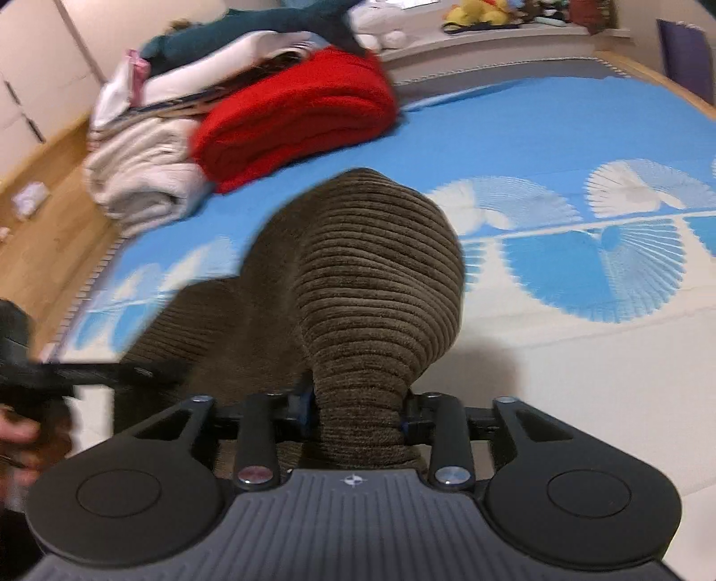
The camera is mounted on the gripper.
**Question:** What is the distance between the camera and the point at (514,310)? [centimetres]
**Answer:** The point at (514,310) sits 32.4cm from the camera.

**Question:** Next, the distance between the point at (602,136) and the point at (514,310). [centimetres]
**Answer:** The point at (602,136) and the point at (514,310) are 44.5cm apart.

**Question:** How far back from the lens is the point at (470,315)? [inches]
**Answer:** The z-distance from the camera to the point at (470,315) is 13.5in.

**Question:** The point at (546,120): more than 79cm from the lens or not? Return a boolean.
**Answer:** False

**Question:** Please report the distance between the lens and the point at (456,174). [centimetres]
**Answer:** From the viewpoint of this photo, the point at (456,174) is 53.1cm away.

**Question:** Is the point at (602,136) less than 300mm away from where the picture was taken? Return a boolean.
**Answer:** False

